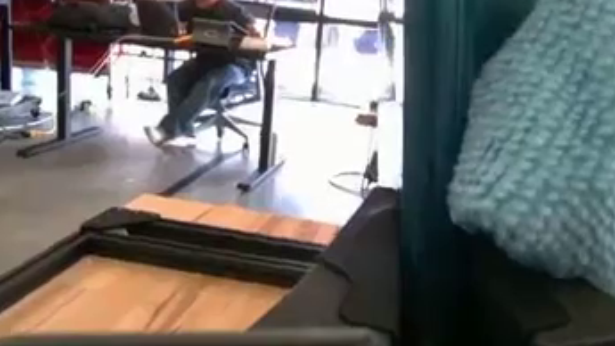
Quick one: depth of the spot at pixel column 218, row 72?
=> around 368.6 cm
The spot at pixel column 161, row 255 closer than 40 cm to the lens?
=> no
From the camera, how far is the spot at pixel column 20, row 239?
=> around 282.7 cm
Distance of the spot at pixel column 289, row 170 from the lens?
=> around 376.4 cm
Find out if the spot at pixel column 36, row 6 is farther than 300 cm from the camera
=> yes
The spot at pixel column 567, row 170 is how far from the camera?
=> around 7.0 cm
